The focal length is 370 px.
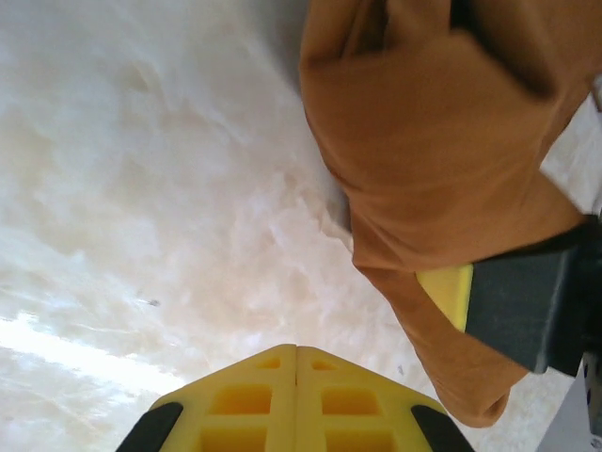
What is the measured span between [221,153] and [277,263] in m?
0.076

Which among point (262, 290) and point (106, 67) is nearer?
point (106, 67)

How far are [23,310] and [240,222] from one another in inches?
4.31

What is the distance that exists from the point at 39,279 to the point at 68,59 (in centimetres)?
9.5

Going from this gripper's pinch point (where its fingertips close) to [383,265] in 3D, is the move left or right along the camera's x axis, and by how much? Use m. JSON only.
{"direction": "right", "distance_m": 0.046}

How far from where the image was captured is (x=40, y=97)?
14.9 centimetres

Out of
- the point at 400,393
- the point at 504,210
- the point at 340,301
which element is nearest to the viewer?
the point at 400,393

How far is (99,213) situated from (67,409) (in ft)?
0.334

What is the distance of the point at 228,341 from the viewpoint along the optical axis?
0.737ft

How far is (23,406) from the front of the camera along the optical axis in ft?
0.570

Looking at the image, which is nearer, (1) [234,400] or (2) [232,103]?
(1) [234,400]

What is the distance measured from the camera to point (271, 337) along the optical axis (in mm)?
241

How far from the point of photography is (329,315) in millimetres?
265

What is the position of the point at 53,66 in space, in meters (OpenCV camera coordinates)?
(-0.098, -0.066, 0.148)

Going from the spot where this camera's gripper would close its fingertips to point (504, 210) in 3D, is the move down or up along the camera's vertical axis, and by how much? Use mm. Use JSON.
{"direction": "up", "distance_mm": 41}

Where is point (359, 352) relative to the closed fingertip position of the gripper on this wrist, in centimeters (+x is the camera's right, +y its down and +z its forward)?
(5.0, 6.3, 19.8)

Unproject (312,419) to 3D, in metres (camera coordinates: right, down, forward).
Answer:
(0.003, 0.031, 0.061)

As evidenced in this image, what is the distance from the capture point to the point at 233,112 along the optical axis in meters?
0.192

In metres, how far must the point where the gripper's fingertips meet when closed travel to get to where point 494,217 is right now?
0.088

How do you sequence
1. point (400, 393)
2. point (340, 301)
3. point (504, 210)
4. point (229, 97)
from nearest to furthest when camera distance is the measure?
point (400, 393)
point (504, 210)
point (229, 97)
point (340, 301)

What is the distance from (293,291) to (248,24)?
0.513 feet

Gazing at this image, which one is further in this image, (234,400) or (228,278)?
(228,278)

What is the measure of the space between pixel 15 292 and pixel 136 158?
0.079 metres

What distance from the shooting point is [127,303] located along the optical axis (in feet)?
0.615

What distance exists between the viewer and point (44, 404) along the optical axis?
0.178 meters

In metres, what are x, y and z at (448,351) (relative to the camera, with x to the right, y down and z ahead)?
(0.084, 0.067, 0.202)

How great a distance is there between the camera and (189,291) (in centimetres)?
20.4
